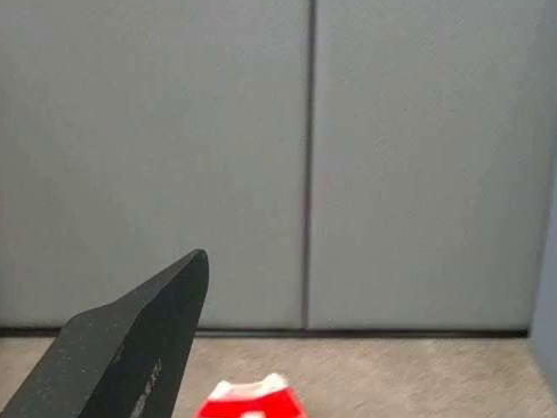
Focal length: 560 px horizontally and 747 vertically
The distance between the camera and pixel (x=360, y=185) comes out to ninety-three centimetres.
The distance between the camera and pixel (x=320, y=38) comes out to eighty-four centimetres.
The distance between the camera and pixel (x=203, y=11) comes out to eighty-four centimetres.
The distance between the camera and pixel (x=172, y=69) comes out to eighty-seven centimetres.
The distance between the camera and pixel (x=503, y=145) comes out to eighty-nine centimetres.
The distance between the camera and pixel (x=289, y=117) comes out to eighty-nine centimetres.
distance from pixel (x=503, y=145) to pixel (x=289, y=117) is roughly thirty-six centimetres
